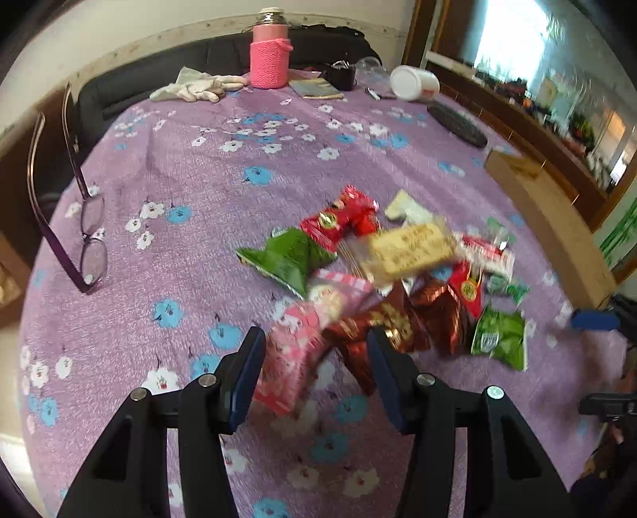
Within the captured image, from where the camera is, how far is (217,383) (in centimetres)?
7.4

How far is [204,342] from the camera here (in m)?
0.136

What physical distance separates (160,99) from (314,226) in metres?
0.498

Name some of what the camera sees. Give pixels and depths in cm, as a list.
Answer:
- pink crinkly snack packet (291, 359): 12.2 cm

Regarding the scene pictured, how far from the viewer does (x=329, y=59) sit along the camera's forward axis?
1045 millimetres

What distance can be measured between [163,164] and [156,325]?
0.191 meters

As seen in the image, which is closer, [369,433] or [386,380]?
[386,380]

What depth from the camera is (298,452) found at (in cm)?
10.8

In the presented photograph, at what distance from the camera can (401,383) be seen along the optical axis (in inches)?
3.00

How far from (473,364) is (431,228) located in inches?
4.36

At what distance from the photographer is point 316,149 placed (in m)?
0.258

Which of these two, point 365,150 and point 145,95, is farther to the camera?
point 145,95

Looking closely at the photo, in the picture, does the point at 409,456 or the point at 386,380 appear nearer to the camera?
the point at 386,380

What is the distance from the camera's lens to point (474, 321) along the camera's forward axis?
138mm

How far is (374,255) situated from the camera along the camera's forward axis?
16.6 centimetres

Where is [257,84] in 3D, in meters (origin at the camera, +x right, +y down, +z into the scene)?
(-0.120, -0.370, 0.381)

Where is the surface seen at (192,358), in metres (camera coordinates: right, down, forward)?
(-0.076, 0.055, 0.130)

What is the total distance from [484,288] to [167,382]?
0.836 feet
